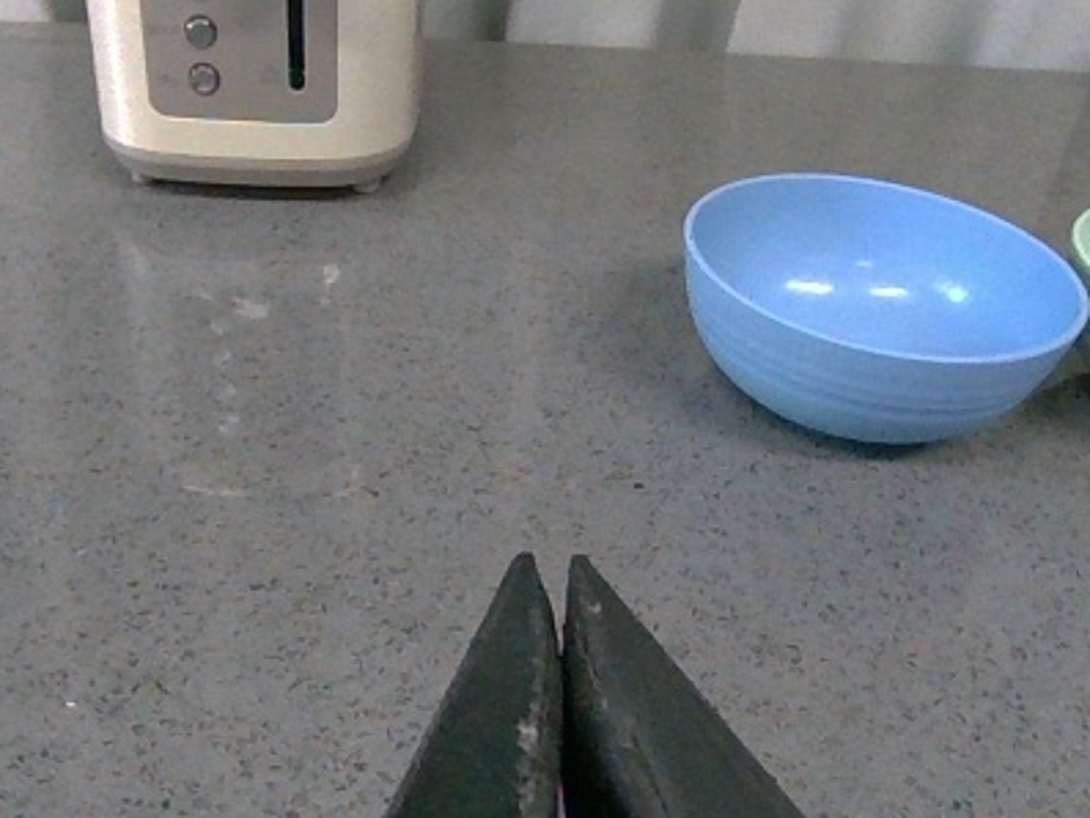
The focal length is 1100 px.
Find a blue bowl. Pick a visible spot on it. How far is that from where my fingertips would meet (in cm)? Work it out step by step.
Where the fingertips would meet: at (529, 595), depth ≈ 10.2 cm
Blue bowl: at (877, 308), depth ≈ 42.3 cm
Ahead = object depth − fingertip depth = 42.3 − 10.2 = 32.1 cm
Right of the fingertips ≈ 16.3 cm
Down from the fingertips ≈ -4.3 cm
Straight-line distance = √(ahead² + right² + down²) = √(32.1² + 16.3² + (-4.3)²) = 36.3 cm
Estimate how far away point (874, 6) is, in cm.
76.2
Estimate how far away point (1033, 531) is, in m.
0.342
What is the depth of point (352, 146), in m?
0.501
